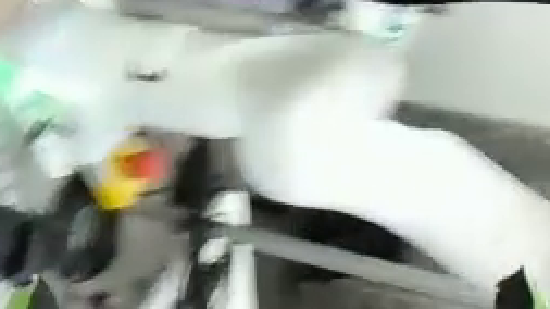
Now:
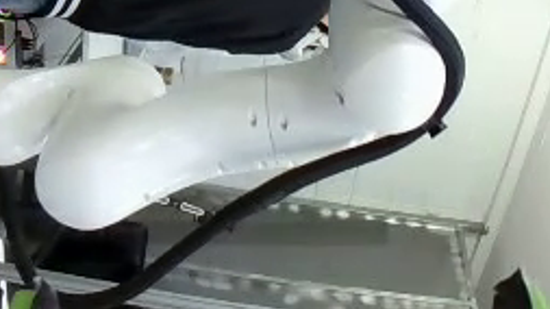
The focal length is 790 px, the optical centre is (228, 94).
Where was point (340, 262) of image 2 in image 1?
out of view
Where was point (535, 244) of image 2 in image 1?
out of view
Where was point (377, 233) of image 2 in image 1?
out of view
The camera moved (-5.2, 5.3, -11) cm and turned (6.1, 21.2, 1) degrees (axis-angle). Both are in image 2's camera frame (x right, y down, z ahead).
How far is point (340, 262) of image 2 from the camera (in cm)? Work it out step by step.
Match in image 1: out of view, so can't triangulate
Estimated depth ~ 393.4 cm
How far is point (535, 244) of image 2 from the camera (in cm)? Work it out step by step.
Match in image 1: out of view, so can't triangulate
Estimated depth ~ 344.7 cm
